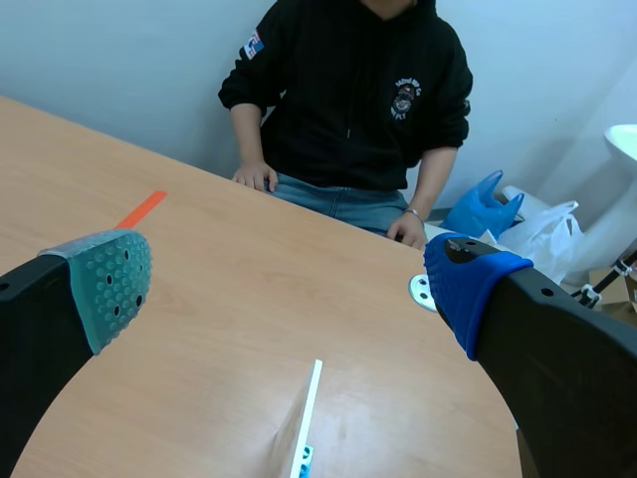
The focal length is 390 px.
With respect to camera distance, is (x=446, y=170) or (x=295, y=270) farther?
(x=446, y=170)

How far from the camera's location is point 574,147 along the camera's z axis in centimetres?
206.4

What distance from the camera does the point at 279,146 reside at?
97.7cm

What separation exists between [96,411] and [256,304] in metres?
0.209

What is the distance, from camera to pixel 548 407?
0.242ft

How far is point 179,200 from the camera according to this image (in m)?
0.624

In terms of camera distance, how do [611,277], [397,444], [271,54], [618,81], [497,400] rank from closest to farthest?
1. [397,444]
2. [497,400]
3. [271,54]
4. [611,277]
5. [618,81]

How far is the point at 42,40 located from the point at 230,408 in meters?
1.037

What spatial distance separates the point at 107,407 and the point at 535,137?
2.123m

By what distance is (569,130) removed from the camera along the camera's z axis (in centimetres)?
196.8

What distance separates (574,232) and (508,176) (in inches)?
22.21

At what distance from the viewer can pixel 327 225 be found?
0.674m

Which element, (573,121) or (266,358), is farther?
(573,121)

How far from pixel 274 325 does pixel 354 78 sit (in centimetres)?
60.8

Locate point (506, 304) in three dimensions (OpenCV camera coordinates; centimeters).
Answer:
(4.0, 1.5, 8.6)

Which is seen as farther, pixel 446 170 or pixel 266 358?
pixel 446 170

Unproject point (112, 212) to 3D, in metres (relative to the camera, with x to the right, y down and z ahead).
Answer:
(-0.310, -0.035, 0.567)

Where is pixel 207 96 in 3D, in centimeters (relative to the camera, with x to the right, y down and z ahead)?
(-32.3, -38.9, 107.2)

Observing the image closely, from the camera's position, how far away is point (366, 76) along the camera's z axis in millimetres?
864

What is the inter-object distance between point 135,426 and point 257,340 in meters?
0.155

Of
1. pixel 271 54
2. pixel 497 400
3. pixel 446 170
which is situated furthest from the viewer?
pixel 446 170

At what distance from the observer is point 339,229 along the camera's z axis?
676 millimetres

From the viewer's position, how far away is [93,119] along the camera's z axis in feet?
3.559
